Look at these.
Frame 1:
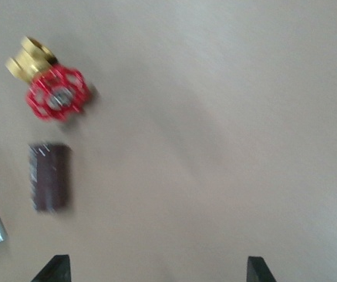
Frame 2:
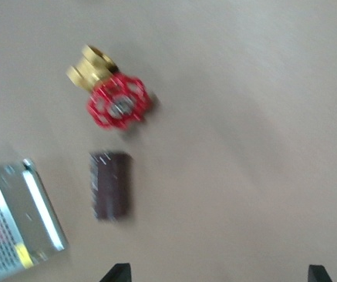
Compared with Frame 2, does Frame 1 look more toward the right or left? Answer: right
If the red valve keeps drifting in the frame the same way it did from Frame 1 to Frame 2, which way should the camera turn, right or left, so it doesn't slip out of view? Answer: right
